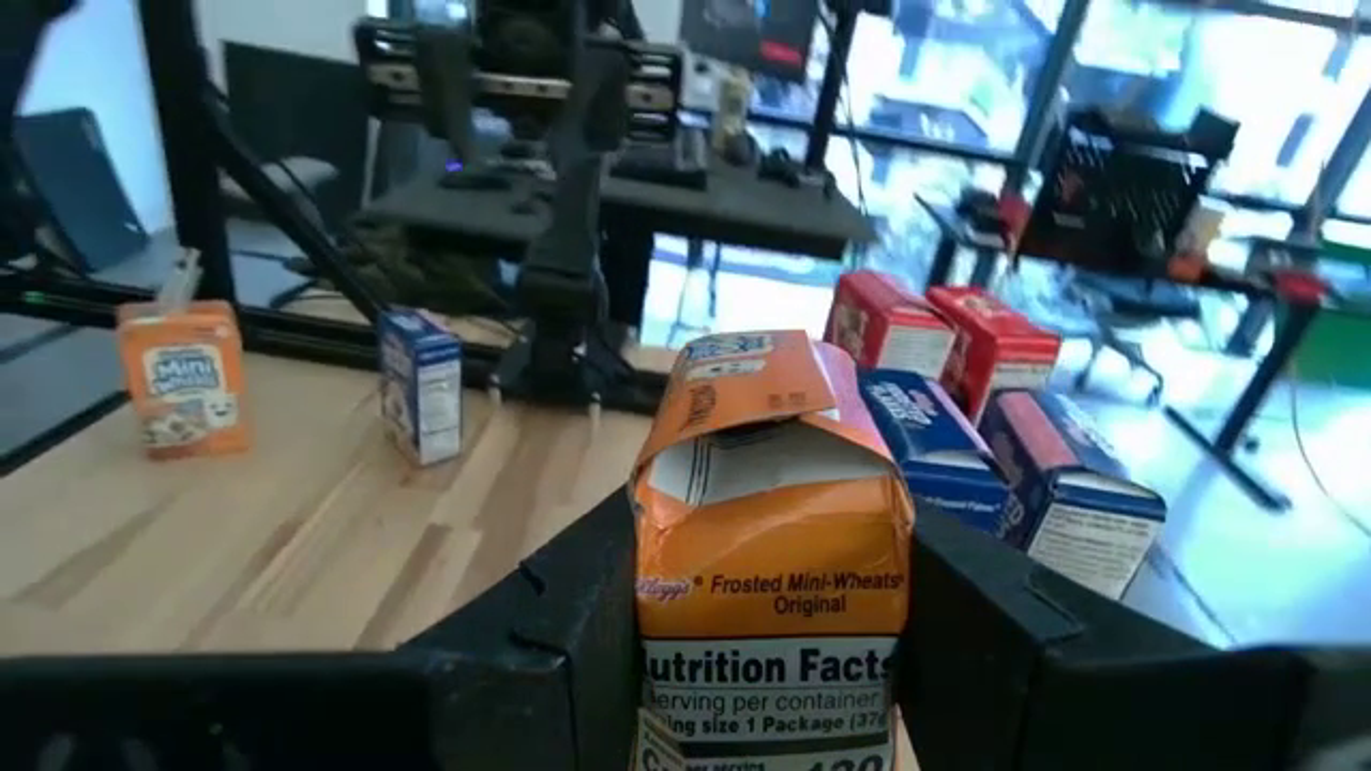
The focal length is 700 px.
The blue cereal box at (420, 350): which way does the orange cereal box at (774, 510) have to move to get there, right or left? left
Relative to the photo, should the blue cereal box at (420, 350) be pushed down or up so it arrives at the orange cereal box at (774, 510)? down
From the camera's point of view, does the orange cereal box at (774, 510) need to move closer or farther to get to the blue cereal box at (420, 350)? farther
